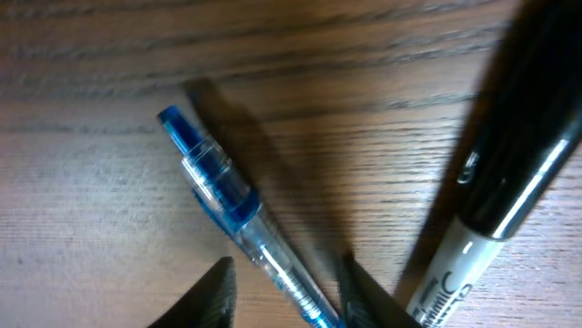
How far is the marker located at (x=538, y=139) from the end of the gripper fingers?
about 0.073 metres
